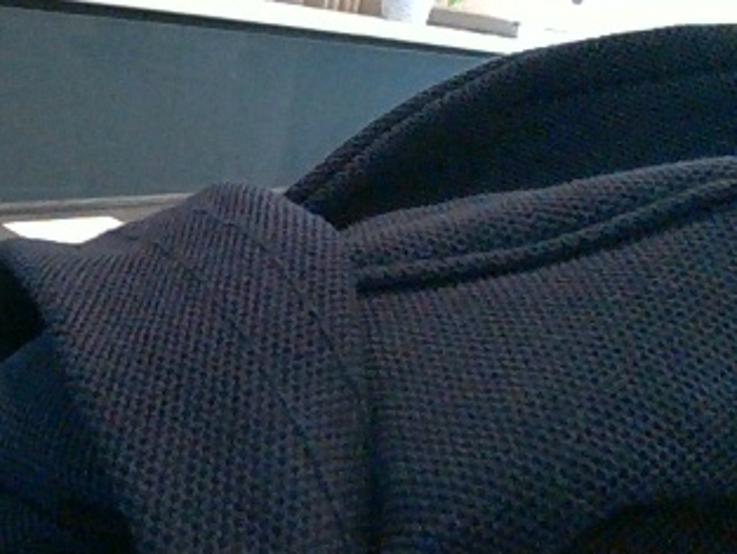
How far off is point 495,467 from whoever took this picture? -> 0.073 meters.
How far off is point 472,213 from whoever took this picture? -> 0.092 meters.
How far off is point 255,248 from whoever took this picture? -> 0.081 meters.
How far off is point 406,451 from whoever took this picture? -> 0.074 meters.
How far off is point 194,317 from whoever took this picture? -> 0.075 meters.
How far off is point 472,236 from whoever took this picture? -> 0.089 meters.
